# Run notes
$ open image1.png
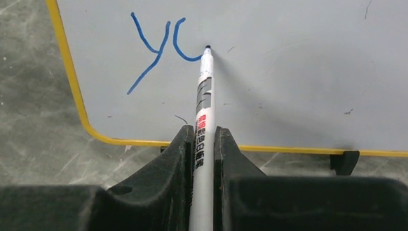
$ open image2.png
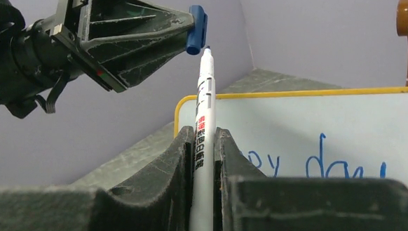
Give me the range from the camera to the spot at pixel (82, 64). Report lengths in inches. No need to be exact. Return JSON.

{"estimate_in": 9}

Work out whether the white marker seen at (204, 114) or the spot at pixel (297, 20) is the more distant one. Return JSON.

{"estimate": "spot at pixel (297, 20)"}

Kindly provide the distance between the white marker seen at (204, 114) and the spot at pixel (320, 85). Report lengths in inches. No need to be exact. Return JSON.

{"estimate_in": 29}

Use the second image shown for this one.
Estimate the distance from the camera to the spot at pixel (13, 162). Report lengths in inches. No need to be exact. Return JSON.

{"estimate_in": 29}

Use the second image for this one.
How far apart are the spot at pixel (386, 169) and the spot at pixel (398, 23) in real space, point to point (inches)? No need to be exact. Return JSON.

{"estimate_in": 6}

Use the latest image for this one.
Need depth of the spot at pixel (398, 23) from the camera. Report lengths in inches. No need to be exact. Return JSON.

{"estimate_in": 12}

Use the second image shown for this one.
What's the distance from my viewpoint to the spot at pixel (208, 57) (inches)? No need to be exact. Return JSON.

{"estimate_in": 7}

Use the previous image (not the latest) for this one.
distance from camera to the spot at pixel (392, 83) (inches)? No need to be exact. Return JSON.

{"estimate_in": 8}

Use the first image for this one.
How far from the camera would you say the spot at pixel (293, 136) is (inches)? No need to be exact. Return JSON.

{"estimate_in": 10}

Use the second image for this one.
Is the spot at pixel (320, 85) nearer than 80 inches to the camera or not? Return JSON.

{"estimate": true}

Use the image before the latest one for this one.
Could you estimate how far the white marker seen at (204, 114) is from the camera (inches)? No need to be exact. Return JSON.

{"estimate_in": 6}

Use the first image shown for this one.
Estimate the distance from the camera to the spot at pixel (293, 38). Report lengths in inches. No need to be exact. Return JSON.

{"estimate_in": 8}

